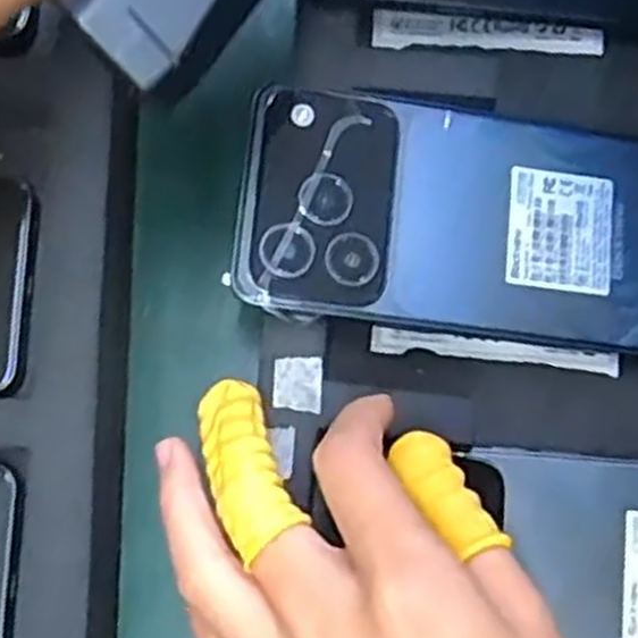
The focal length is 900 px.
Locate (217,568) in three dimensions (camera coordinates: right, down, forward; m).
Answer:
(-0.025, 0.062, 0.224)

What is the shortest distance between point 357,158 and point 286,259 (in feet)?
0.136

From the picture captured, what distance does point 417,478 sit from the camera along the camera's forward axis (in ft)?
0.769

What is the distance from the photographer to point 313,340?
28.7 cm

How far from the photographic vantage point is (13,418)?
0.920ft

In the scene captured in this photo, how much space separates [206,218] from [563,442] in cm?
14.7

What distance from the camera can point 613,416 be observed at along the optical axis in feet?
0.972

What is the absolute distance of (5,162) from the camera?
12.80 inches

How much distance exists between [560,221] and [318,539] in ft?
0.462

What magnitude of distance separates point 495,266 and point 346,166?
5.8 centimetres

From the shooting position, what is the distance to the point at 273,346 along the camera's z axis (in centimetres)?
28.7

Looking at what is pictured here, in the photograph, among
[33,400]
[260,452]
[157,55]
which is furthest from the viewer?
[33,400]

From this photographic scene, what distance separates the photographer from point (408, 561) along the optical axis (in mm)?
201

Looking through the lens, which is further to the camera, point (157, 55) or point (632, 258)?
point (632, 258)

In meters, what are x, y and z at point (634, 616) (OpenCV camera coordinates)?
(0.099, 0.093, 0.276)

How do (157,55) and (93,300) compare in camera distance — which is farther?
(93,300)

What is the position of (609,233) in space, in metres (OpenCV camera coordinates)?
(0.097, -0.029, 0.299)

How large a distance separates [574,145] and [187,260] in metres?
0.141

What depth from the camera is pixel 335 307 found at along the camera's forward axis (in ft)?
0.919

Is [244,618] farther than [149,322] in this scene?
No

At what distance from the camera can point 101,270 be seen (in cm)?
28.6

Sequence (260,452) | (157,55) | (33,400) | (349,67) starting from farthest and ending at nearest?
(349,67)
(33,400)
(260,452)
(157,55)
